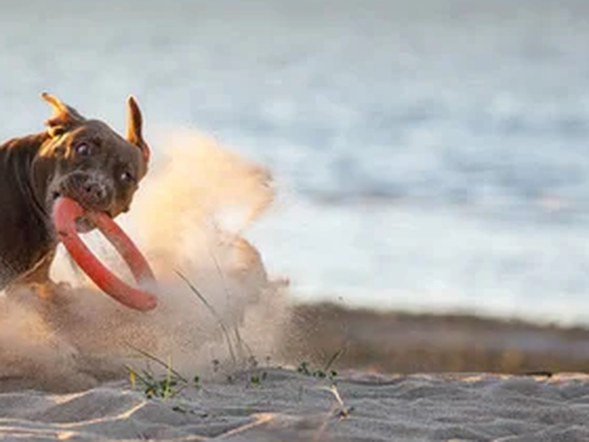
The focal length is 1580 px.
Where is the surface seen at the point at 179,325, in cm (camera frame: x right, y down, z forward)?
(-55, 50, 757)

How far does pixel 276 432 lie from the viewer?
18.7ft

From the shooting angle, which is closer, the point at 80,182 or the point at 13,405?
the point at 13,405

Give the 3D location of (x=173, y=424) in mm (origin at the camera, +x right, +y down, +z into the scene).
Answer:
(-450, 757, 5882)

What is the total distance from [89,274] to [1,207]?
24.5 inches

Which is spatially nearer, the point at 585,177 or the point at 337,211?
the point at 337,211

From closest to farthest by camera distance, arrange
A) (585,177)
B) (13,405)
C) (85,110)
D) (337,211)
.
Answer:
(13,405)
(337,211)
(585,177)
(85,110)

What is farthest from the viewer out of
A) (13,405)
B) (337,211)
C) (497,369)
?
(337,211)

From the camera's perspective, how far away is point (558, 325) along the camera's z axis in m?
13.4

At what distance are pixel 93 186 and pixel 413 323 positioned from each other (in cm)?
644

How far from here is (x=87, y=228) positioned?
7.59 metres

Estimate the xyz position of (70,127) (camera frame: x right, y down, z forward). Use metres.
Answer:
(-1.09, -0.46, 7.69)

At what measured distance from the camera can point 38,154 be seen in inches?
298

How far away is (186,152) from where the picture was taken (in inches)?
332

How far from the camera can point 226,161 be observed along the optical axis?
8.37 m

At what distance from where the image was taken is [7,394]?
21.0ft

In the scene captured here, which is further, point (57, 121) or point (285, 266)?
point (285, 266)

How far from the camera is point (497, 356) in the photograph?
12.0 m

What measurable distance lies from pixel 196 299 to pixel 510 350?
5.11 metres

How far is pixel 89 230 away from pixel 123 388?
1.17 m

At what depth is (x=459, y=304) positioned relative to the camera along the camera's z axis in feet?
48.5

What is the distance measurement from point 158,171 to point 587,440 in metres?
3.19

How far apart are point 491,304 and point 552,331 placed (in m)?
1.65
